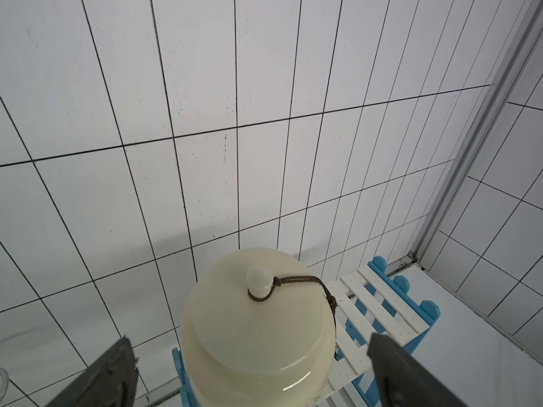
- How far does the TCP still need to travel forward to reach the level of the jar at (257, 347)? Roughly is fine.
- 4 cm or so.
